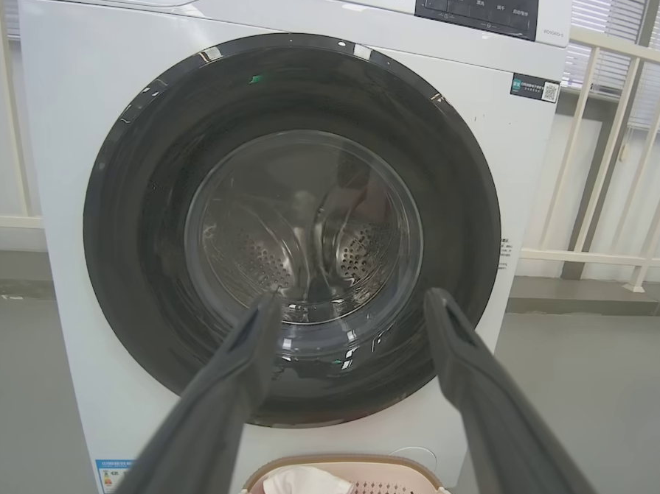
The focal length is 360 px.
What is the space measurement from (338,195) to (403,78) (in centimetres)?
16.3

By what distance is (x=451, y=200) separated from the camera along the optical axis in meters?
0.439

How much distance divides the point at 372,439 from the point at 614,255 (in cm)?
171.0

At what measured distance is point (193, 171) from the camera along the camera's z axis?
0.435 metres

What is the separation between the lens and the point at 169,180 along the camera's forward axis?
42.7 cm

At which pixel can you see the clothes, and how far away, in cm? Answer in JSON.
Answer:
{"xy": [305, 489], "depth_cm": 50.6}

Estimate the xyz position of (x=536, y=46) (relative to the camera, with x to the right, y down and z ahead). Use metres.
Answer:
(0.257, -0.251, 0.426)

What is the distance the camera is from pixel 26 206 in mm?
1279

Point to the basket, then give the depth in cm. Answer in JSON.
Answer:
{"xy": [343, 461], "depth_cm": 56.3}

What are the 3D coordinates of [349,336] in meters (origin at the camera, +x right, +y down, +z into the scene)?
(0.031, 0.139, 0.545)

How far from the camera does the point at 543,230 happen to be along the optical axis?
5.158 ft

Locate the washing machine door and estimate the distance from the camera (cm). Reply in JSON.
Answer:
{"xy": [136, 224], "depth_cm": 42.9}

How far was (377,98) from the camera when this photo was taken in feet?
1.304

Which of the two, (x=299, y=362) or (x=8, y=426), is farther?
(x=8, y=426)

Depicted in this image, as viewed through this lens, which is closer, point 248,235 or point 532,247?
point 248,235

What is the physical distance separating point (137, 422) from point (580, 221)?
190.9 cm

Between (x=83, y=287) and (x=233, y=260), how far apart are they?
0.597 feet

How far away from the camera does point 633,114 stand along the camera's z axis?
4.668ft

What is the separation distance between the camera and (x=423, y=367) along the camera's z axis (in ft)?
1.612

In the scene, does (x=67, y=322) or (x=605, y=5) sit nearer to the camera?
(x=67, y=322)
